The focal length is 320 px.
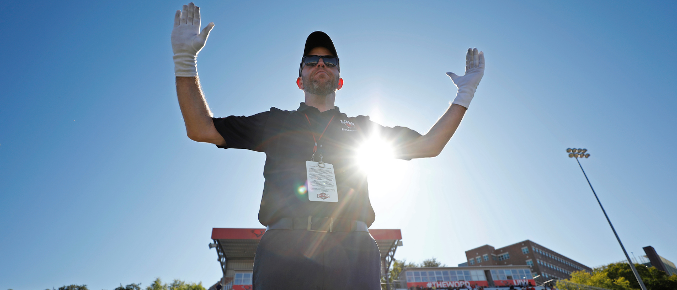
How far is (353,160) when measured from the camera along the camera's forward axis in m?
2.02

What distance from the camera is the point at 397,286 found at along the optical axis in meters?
44.0

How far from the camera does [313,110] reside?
2184 mm

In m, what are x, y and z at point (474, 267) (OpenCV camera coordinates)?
(18.59, 16.67, 43.19)

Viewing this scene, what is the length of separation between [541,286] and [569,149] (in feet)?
71.2

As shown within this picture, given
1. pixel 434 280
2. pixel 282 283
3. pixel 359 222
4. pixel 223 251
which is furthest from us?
pixel 434 280

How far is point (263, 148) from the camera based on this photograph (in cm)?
200

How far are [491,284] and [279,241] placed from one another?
165ft

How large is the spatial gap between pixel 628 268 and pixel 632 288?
1176cm

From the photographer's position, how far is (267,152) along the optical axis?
1.96 meters

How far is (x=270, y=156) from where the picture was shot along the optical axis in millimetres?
1918

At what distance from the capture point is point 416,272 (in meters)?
42.4

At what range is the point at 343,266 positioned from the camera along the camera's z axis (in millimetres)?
1557

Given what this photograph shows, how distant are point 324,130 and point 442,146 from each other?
2.69ft

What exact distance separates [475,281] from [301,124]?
159 ft

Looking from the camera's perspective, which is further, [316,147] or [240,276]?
[240,276]

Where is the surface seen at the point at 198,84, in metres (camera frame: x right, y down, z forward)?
(-0.83, -0.36, 1.89)

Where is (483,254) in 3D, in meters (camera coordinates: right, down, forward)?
(34.25, 25.93, 74.56)

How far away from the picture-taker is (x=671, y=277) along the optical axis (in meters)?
50.8

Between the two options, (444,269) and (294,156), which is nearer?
(294,156)

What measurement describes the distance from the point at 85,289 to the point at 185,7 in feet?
300

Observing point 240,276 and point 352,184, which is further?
point 240,276

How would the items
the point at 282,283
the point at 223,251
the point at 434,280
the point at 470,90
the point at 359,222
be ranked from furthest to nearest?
the point at 434,280, the point at 223,251, the point at 470,90, the point at 359,222, the point at 282,283
